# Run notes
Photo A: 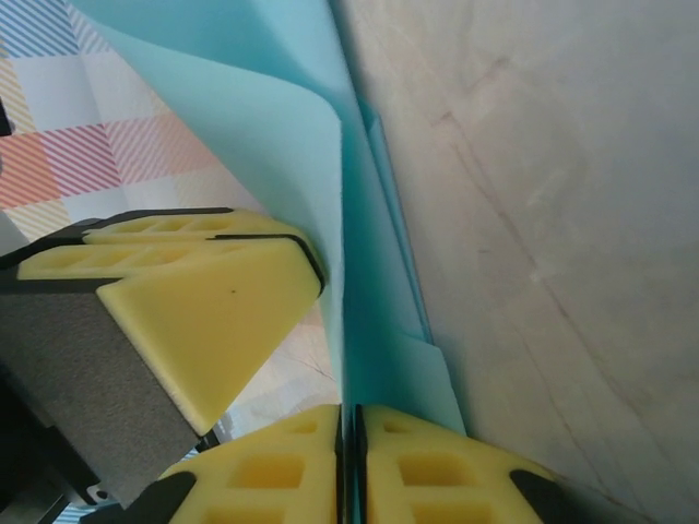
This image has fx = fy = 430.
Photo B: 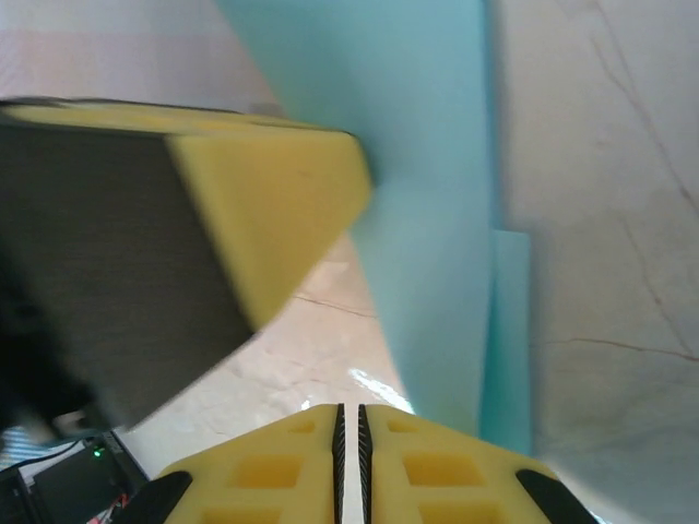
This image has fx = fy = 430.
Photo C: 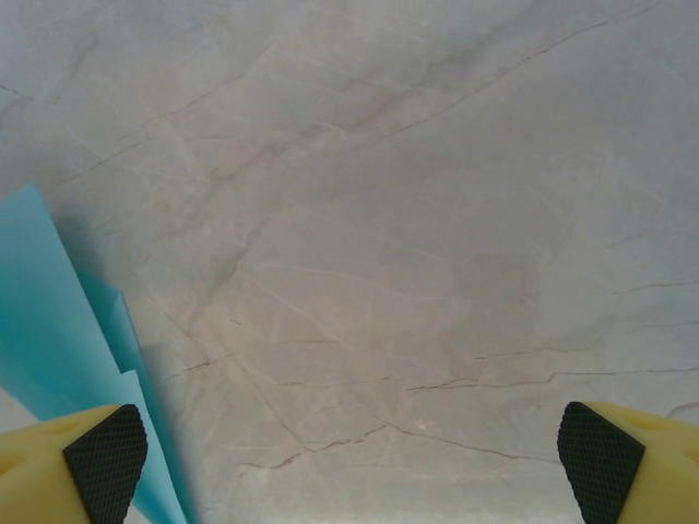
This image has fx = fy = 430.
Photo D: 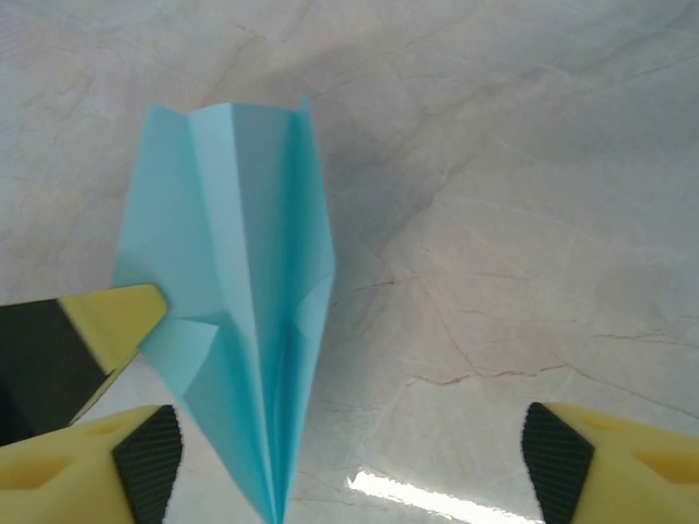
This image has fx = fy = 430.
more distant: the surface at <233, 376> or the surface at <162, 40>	surface at <162, 40>
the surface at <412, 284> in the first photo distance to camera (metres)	0.076
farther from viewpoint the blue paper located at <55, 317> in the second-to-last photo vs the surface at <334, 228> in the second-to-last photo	blue paper located at <55, 317> in the second-to-last photo
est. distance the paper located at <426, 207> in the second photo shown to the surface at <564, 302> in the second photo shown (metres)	0.032
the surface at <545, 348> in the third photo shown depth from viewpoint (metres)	0.146
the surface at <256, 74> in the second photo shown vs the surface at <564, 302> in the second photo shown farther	surface at <256, 74> in the second photo shown
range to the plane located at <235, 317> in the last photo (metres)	0.194
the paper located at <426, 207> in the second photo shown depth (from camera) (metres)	0.089
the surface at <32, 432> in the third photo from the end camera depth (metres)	0.083
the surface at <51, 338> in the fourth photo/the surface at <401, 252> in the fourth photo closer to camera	surface at <51, 338> in the fourth photo
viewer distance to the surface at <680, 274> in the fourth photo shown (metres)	0.149
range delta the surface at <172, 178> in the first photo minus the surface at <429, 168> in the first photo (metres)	0.182
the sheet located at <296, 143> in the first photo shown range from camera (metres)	0.082
